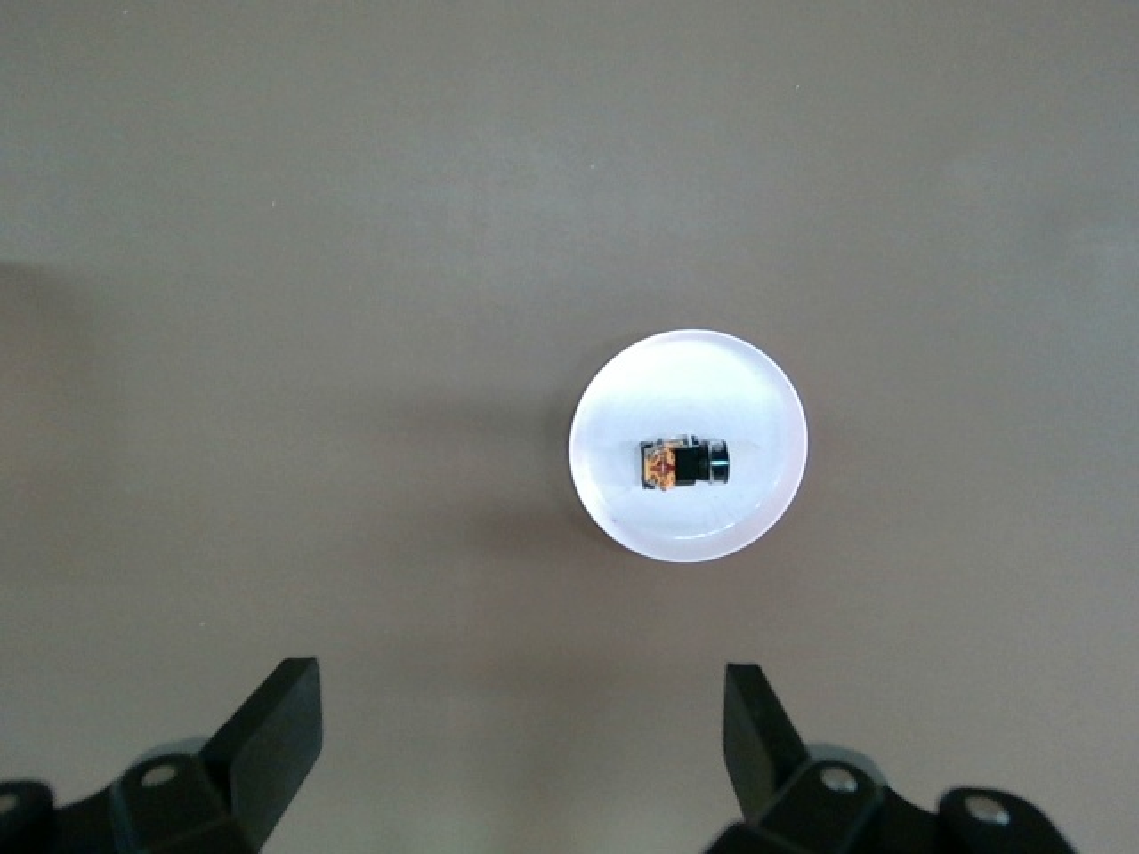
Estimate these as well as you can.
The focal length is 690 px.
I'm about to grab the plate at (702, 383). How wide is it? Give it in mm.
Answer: ~186 mm
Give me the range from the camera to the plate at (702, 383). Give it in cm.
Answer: ~54.1 cm
